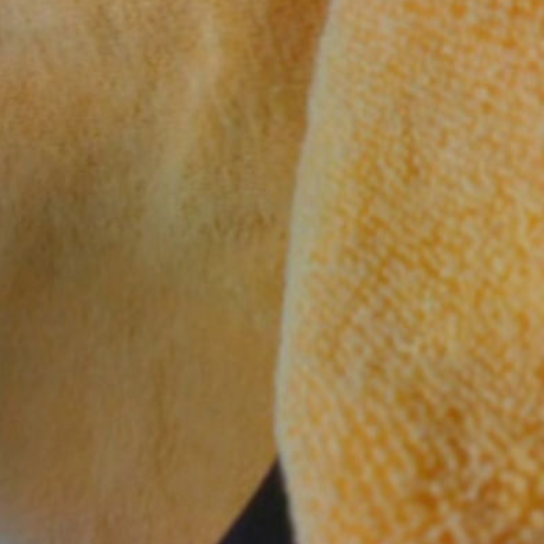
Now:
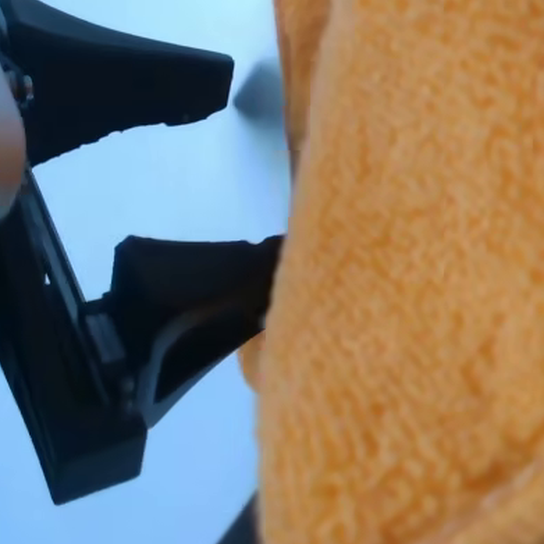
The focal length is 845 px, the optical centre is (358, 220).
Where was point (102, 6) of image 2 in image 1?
out of view
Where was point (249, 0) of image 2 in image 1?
out of view
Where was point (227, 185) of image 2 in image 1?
out of view
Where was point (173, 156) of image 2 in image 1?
out of view
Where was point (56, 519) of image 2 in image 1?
out of view
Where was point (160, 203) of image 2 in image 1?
out of view
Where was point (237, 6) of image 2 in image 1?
out of view
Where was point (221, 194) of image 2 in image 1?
out of view
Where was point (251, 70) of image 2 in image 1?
out of view
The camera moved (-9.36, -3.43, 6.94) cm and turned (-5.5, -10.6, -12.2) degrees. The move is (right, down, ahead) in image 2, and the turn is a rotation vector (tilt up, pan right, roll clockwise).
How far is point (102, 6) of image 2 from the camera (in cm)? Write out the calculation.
Match in image 1: out of view, so can't triangulate
Depth ≈ 32.3 cm
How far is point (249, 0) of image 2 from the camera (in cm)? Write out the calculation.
Match in image 1: out of view, so can't triangulate
Depth ≈ 25.7 cm
